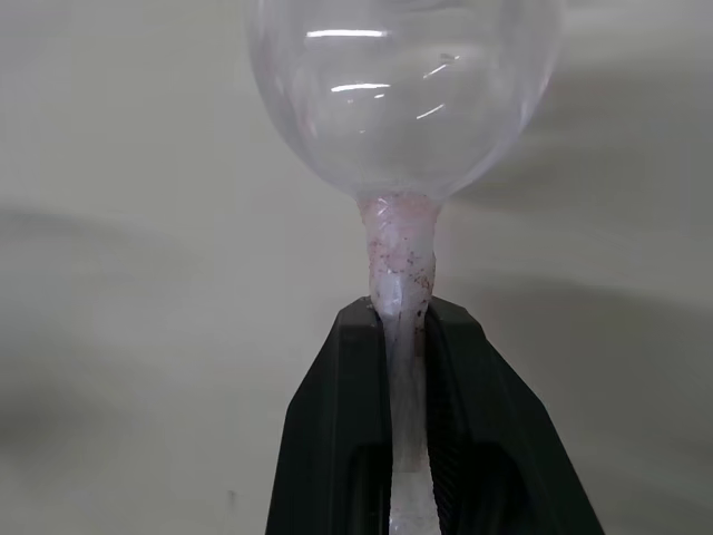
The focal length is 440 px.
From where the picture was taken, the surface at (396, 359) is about 0.083 metres away.
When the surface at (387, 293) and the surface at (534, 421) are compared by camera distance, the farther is the surface at (387, 293).
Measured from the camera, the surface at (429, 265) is 0.089 metres away.
